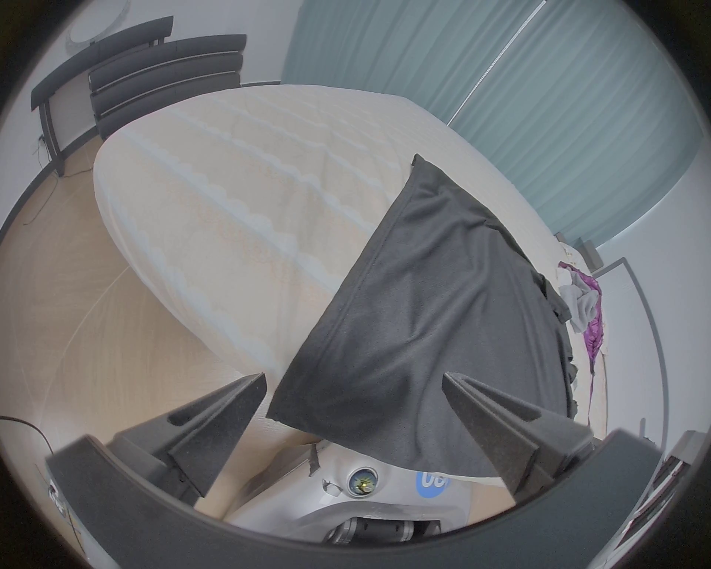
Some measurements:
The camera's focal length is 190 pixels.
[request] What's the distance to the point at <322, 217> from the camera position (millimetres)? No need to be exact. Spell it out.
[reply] one hundred seventy-one millimetres
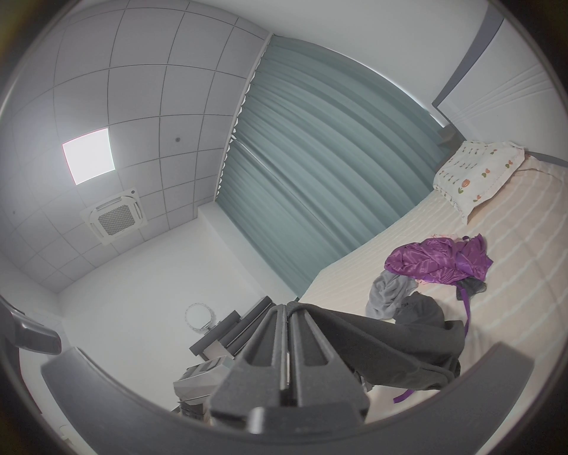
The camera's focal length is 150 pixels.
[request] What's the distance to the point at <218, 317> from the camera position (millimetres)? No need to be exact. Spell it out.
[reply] two thousand four hundred fifty-seven millimetres
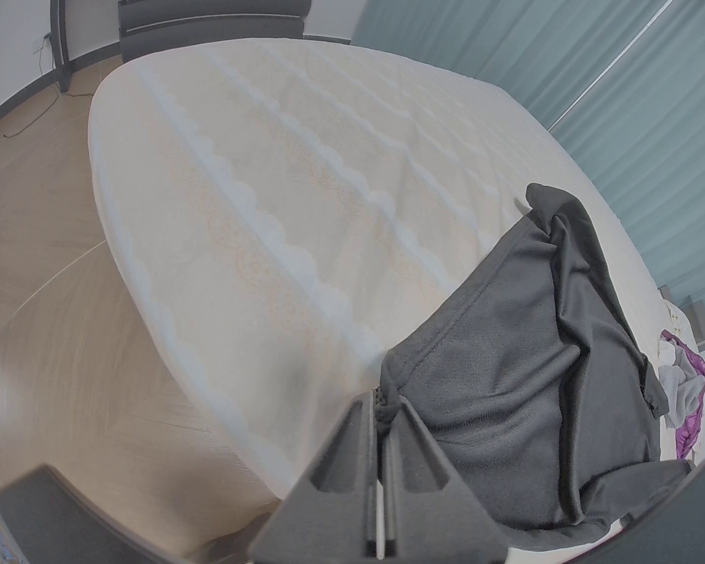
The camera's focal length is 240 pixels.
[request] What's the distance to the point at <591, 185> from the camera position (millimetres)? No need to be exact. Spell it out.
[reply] seven hundred eleven millimetres
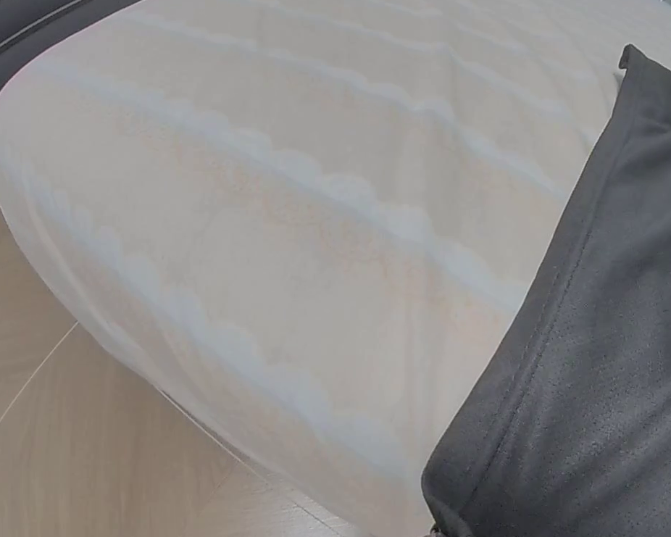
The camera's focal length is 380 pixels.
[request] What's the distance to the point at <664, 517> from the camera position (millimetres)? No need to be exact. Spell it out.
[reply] eighty-four millimetres
